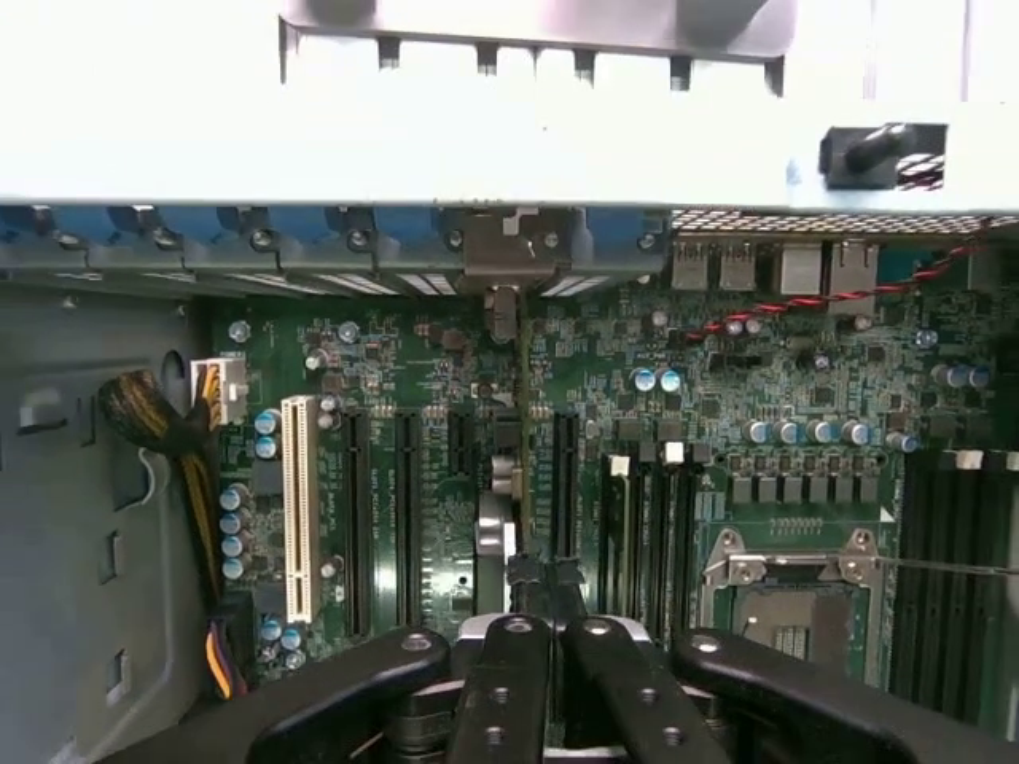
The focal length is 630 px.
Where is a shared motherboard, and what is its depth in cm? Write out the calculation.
Position in the image: (717, 476)
Edges: (222, 473), (905, 480)
Size in pixels = sqrt((905 - 222)^2 + (480 - 473)^2) = 683 px
Physical size: about 27.5 cm
Distance from the camera = focal length * physical size / size in pixels = 630 * 27.5 / 683 = 25.4 cm
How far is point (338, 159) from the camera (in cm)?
9.0
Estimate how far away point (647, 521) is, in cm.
25.0
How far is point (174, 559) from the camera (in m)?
0.224
